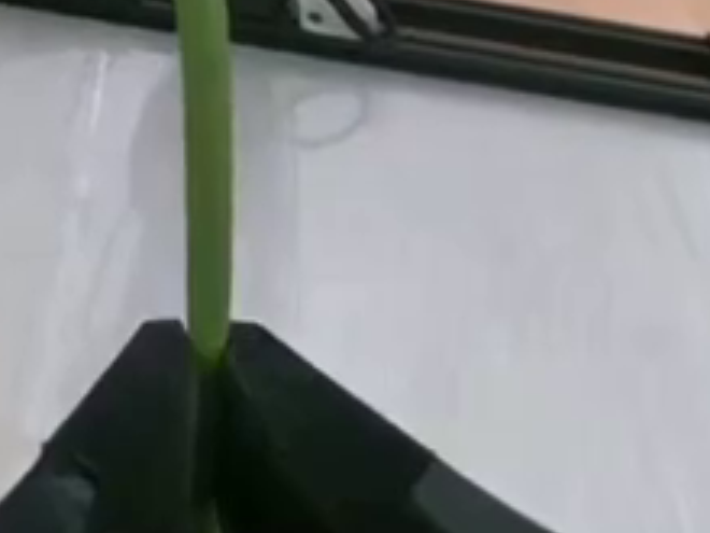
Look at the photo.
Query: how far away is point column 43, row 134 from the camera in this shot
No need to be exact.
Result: about 55 cm
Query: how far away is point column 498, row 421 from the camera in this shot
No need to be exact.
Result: about 51 cm
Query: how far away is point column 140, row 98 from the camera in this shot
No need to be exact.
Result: about 59 cm
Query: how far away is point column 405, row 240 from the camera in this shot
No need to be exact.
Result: about 57 cm
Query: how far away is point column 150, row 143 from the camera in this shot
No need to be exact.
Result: about 57 cm
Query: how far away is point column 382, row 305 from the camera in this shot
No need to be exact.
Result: about 54 cm
